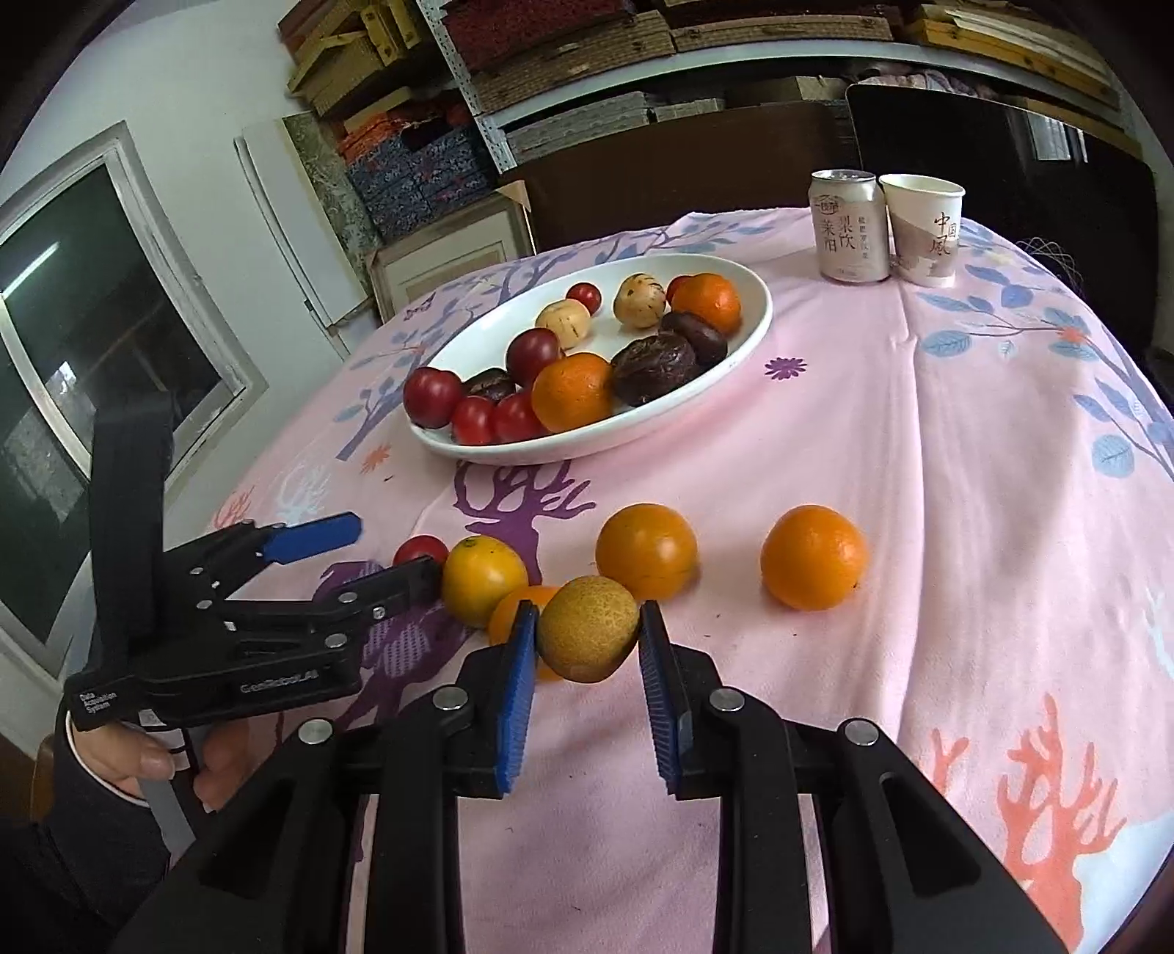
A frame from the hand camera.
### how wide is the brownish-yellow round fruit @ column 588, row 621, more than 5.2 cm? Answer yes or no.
No.

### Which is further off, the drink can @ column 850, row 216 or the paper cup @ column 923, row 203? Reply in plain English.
The drink can is the more distant one.

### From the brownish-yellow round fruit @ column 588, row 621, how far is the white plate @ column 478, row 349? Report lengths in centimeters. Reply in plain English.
Roughly 31.2 cm in a straight line.

